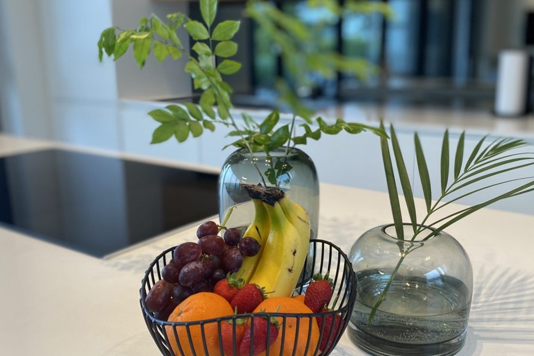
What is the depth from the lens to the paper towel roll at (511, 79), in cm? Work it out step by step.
Opposite edges: (514, 49), (509, 117)
True size across the view ~ 30.5 cm
Apparent size = sqrt((514 - 509)**2 + (117 - 49)**2) = 68 px
Focal length ~ 530 px
Depth = focal length * true size / apparent size = 530 * 30.5 / 68 = 237.7 cm
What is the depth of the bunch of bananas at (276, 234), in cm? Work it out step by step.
Opposite edges: (276, 187), (277, 297)
True size across the view ~ 12.4 cm
Apparent size = sqrt((277 - 276)**2 + (297 - 187)**2) = 110 px
Depth = focal length * true size / apparent size = 530 * 12.4 / 110 = 59.7 cm
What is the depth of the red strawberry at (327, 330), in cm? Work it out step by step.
Opposite edges: (328, 313), (330, 350)
True size across the view ~ 3.7 cm
Apparent size = sqrt((330 - 328)**2 + (350 - 313)**2) = 37 px
Depth = focal length * true size / apparent size = 530 * 3.7 / 37 = 53.0 cm
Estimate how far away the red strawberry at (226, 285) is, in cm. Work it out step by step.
Opposite edges: (234, 273), (218, 294)
True size across the view ~ 2.8 cm
Apparent size = sqrt((234 - 218)**2 + (294 - 273)**2) = 26 px
Depth = focal length * true size / apparent size = 530 * 2.8 / 26 = 57.1 cm
